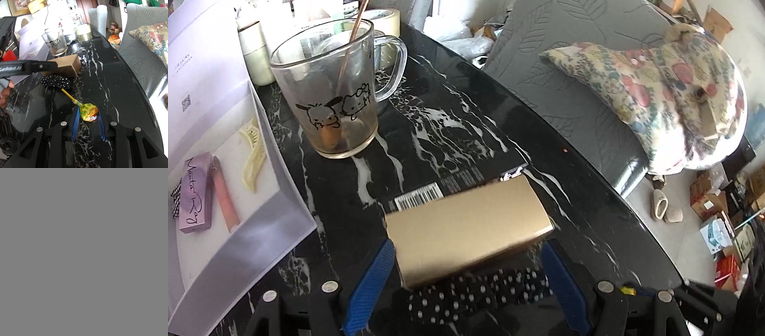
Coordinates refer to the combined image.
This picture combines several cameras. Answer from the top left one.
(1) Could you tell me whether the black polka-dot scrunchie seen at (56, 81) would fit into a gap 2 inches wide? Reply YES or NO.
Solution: YES
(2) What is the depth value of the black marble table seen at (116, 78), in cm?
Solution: 16.4
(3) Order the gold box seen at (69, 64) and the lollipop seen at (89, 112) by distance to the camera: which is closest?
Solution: lollipop
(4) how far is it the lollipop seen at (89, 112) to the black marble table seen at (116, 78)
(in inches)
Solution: 3.9
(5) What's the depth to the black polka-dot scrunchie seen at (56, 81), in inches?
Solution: 6.6
